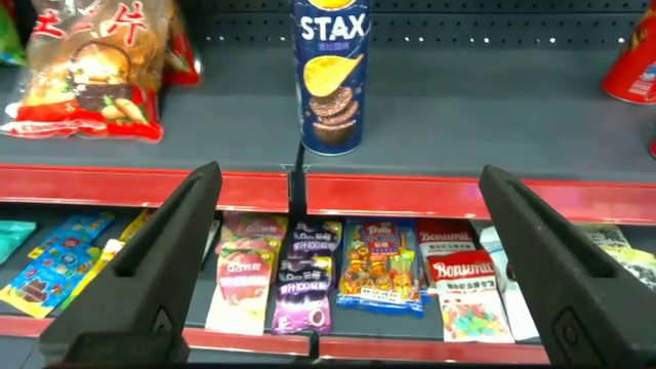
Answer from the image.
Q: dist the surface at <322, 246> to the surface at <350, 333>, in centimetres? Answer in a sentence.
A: As the crow flies, the surface at <322, 246> to the surface at <350, 333> is 18.5 cm.
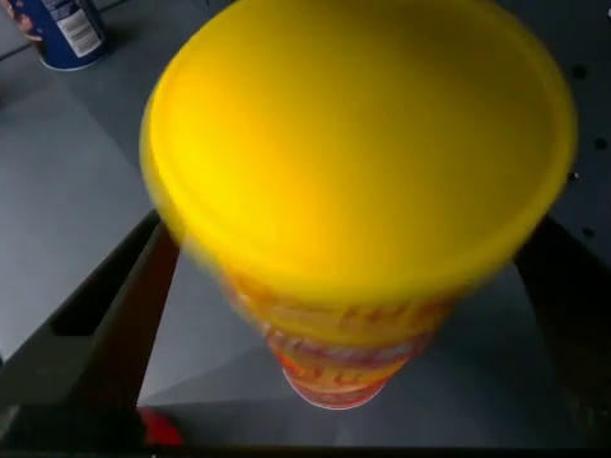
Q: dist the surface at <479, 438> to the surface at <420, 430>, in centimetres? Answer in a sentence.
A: As the crow flies, the surface at <479, 438> to the surface at <420, 430> is 3.2 cm.
